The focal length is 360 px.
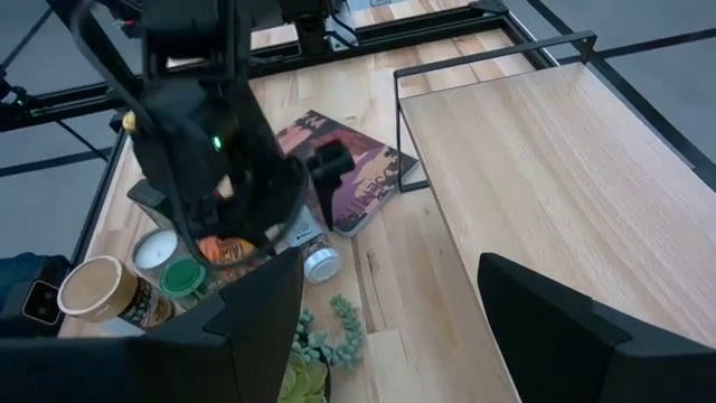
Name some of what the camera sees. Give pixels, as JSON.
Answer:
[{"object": "maroon book", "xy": [352, 178]}]

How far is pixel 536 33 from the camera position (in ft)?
6.39

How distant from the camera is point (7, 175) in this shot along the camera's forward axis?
1.74 m

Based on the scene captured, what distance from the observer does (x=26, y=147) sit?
1.85 metres

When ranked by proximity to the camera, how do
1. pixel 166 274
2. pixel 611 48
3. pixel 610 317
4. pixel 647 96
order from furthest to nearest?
pixel 611 48
pixel 647 96
pixel 166 274
pixel 610 317

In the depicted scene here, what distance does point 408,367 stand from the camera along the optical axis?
1.172 ft

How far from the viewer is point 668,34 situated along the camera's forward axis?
1.80 metres

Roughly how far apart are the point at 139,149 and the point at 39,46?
10.316 feet

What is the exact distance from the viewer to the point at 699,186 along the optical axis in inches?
10.64

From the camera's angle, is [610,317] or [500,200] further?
[500,200]

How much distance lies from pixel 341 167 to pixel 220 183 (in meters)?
0.13

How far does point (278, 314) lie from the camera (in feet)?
0.27

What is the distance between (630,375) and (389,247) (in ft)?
1.27

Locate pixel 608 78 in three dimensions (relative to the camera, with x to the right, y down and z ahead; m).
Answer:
(1.157, -0.578, 1.668)

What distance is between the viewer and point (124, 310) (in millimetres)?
335

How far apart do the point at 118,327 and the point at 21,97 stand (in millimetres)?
571

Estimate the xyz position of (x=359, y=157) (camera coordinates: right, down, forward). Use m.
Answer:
(0.000, -0.067, 0.528)

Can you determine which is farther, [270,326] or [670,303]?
[670,303]
